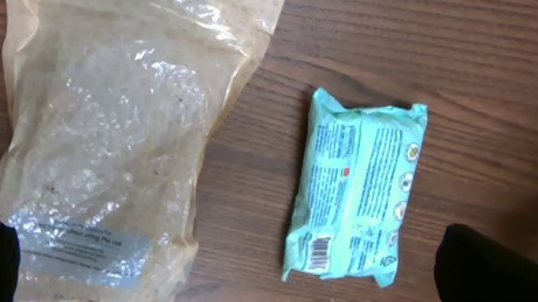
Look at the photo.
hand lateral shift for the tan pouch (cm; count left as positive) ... 4.4
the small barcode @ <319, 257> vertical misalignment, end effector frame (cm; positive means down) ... 15.4
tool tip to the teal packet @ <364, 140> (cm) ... 20.1
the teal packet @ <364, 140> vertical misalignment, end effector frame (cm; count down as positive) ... 7.8
